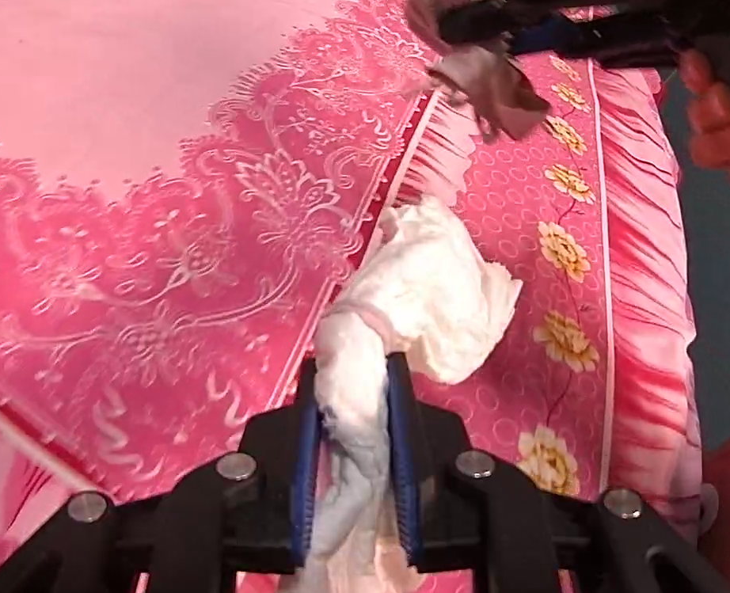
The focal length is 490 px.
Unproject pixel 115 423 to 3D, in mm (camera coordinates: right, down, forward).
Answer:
(-101, 54, 177)

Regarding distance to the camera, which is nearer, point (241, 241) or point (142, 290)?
point (142, 290)

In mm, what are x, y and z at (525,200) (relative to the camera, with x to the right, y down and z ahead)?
(127, -74, 365)

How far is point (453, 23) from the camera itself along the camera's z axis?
194 millimetres

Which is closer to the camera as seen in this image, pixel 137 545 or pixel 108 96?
pixel 137 545

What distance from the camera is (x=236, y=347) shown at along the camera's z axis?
21.8 centimetres

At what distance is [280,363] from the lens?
222 millimetres

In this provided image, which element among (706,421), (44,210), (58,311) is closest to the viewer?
(58,311)

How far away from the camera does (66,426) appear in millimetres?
168

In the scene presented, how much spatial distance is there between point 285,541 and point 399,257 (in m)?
0.08

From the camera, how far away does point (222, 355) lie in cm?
21.3

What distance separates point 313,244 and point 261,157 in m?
0.07

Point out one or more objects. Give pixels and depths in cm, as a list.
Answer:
- crumpled white tissue [429, 292]: 12.7 cm
- pink flowered bedspread [73, 95]: 25.9 cm
- grey crumpled scrap [497, 95]: 19.0 cm

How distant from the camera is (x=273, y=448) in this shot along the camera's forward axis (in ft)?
0.28

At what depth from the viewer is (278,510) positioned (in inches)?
2.83

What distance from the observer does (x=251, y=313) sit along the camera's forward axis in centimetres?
23.0

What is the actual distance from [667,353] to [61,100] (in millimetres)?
473

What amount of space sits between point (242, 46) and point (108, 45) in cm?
11.1
